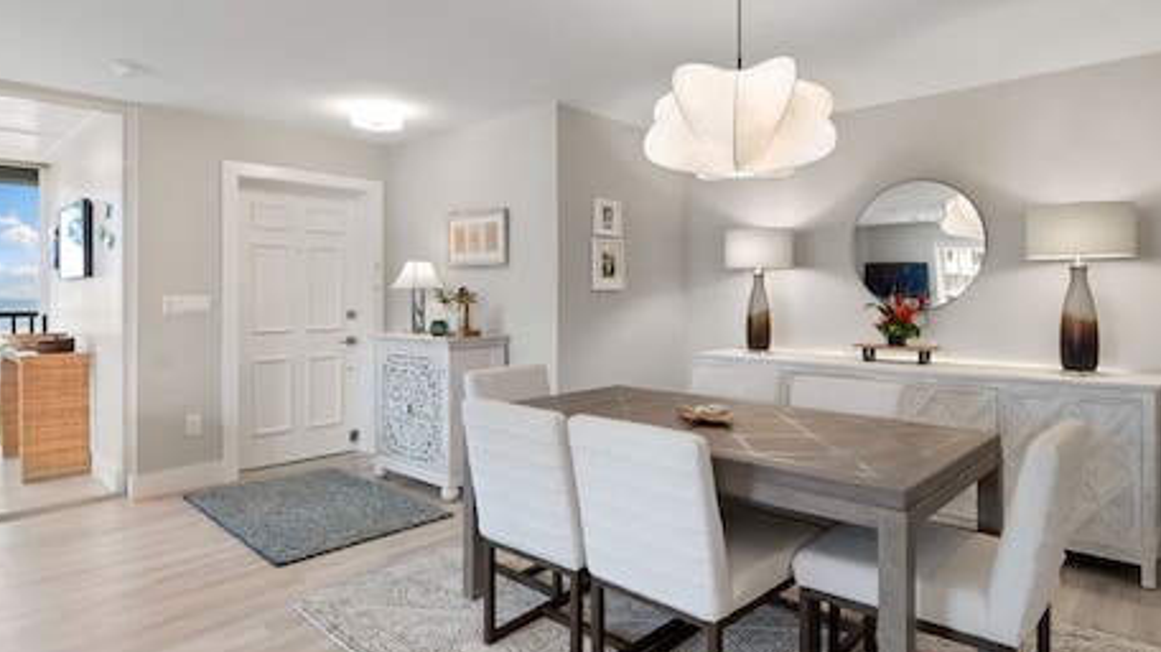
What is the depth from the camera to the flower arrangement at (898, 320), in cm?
374.8
